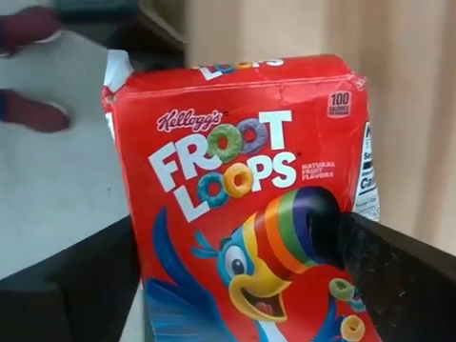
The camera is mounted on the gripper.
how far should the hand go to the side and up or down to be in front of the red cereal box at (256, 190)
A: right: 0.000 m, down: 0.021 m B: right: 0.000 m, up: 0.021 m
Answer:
B
